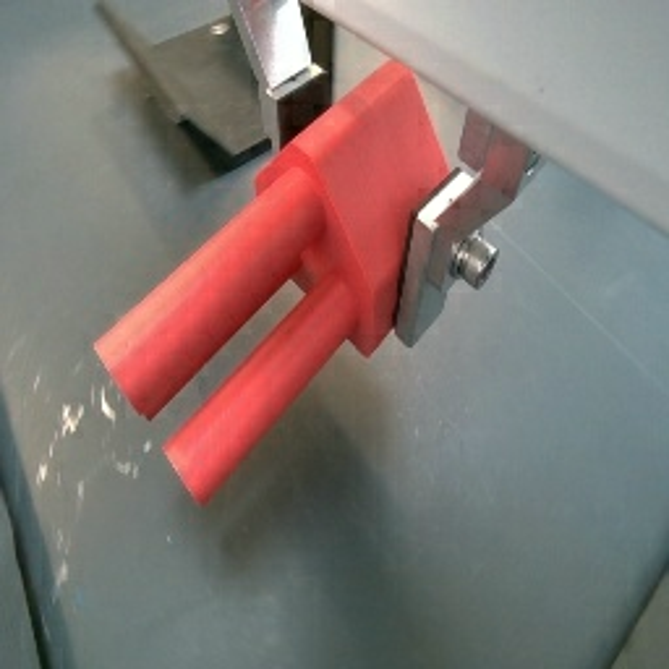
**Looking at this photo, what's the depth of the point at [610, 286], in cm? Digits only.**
21.8

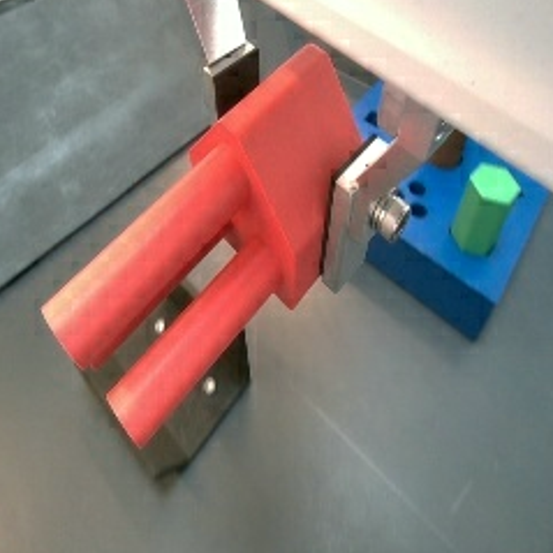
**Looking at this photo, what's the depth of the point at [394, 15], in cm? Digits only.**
6.9

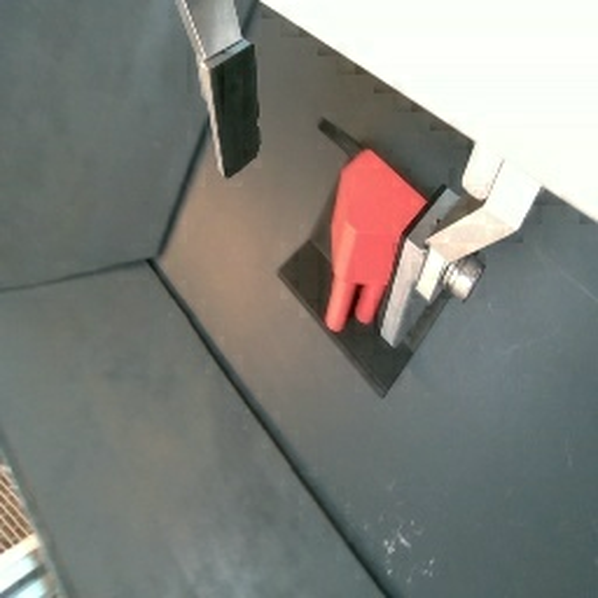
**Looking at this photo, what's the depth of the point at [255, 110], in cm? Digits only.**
15.7

